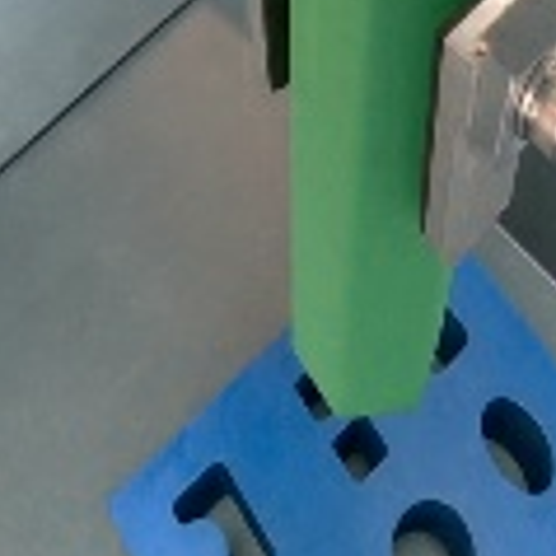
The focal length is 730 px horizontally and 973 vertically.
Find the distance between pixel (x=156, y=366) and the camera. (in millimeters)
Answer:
465 millimeters, roughly.
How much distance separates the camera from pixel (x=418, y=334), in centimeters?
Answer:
The depth is 16.3 centimeters.
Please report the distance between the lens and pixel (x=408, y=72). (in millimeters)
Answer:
118 millimeters.
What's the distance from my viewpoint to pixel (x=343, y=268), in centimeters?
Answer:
It's about 14.6 centimeters away.
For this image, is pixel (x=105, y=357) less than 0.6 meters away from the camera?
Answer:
yes
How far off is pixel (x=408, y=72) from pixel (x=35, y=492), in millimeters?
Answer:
About 379 millimeters apart.
